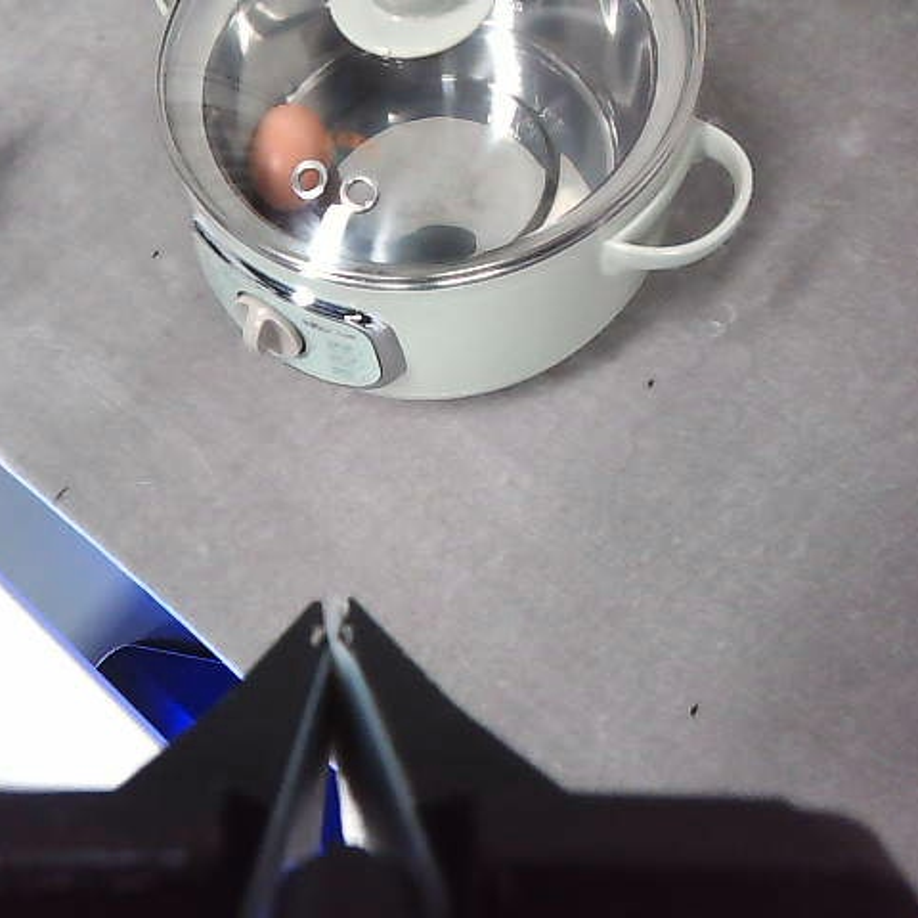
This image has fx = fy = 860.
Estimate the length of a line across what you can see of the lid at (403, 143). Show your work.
True size: about 21.8 cm
Opposite edges: (171, 143), (677, 143)
Size in pixels = 677 - 171 = 506 px
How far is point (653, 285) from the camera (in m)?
0.47
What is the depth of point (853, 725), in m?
0.39
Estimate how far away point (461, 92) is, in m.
0.48
